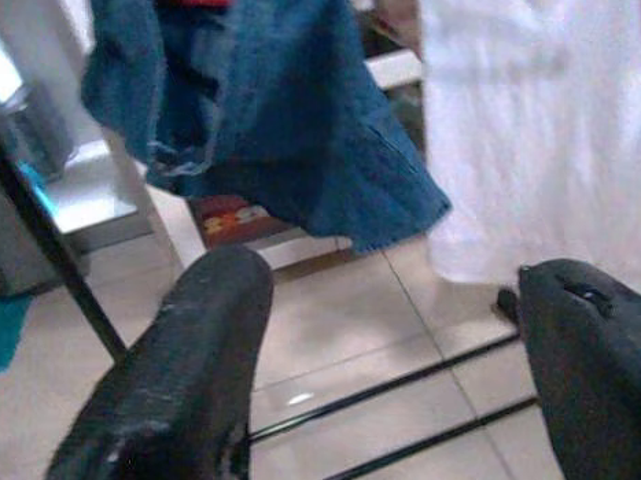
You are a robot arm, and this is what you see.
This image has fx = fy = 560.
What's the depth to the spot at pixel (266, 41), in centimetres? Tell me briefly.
The camera is separated from the spot at pixel (266, 41) by 45.0 cm.
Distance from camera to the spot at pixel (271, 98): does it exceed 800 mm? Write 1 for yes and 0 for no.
0
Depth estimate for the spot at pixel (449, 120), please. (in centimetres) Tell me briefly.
The camera is separated from the spot at pixel (449, 120) by 74.3 cm.
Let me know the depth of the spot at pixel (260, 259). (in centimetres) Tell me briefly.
Measured from the camera, the spot at pixel (260, 259) is 10.7 cm away.
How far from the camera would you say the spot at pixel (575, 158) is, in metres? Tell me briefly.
The spot at pixel (575, 158) lies at roughly 0.688 m from the camera.
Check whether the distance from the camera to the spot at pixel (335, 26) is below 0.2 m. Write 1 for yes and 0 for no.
0
